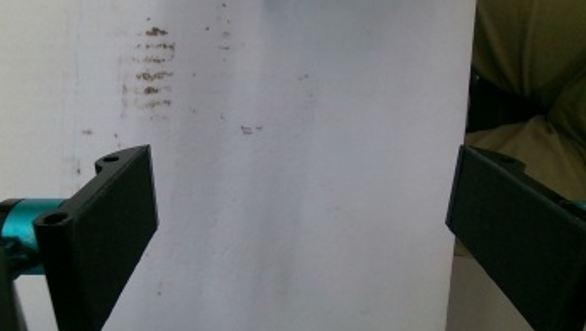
> The point at (131, 175) and the point at (152, 274): which is further from the camera?
The point at (152, 274).
> What depth would a depth sensor at the camera report for the point at (345, 0)?
0.271m.
> I need the actual distance from the point at (345, 0) to the point at (152, 274), not the on-screen one.
0.254m.
> Let me know the depth of the point at (315, 131).
0.276m.
> What's the depth to the point at (349, 163)?
0.278m.
> How far away does the point at (369, 28) sit from the point where this was shot?
0.273m.
